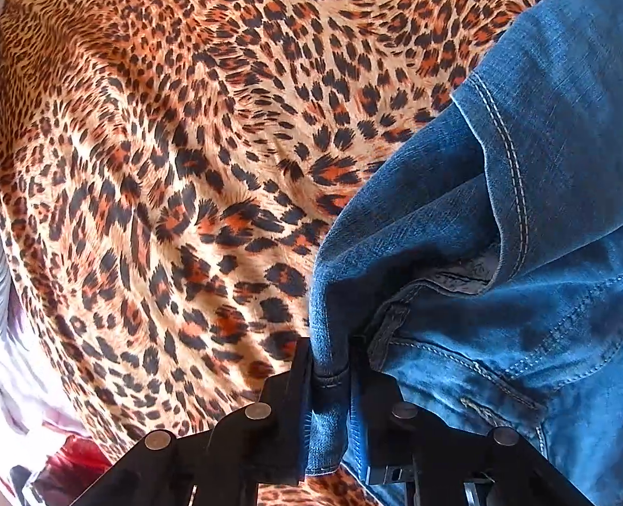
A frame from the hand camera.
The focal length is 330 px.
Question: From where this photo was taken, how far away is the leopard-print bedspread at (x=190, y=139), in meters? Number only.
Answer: 0.14

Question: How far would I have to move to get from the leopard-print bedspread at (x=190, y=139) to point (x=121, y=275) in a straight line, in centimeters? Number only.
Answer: 8

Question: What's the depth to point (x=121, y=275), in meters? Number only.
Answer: 0.15

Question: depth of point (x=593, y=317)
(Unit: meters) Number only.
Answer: 0.11

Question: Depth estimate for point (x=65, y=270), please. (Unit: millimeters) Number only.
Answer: 161

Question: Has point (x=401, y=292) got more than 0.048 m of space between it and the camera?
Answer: yes

